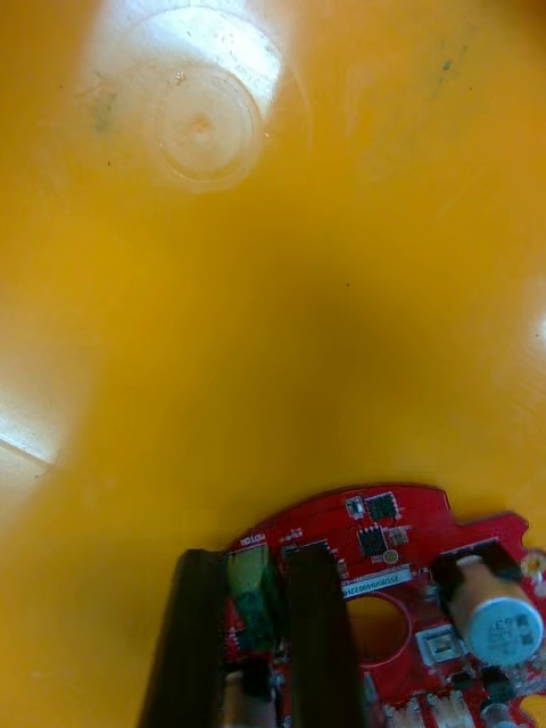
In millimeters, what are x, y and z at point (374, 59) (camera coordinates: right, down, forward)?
(20, -51, 77)

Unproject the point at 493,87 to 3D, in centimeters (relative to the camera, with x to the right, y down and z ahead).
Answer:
(4.1, -4.7, 7.9)

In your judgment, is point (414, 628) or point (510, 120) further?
point (414, 628)

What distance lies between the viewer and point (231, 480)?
0.336 ft

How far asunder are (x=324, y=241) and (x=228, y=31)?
3.9 cm

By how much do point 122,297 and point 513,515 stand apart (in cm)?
10.4

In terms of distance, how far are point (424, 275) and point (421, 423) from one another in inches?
1.30

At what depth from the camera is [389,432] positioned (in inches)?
3.92

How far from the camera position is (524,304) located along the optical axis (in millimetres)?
91

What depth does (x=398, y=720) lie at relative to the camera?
0.366 feet

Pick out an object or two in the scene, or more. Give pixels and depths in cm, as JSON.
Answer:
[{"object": "board", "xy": [382, 535], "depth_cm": 10.6}]

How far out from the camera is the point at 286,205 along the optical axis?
0.275 feet

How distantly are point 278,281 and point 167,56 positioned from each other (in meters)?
0.04

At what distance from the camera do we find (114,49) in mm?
75

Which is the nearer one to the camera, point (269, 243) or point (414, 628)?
point (269, 243)

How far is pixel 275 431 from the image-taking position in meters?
0.10

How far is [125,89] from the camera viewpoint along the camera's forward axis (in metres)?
0.08
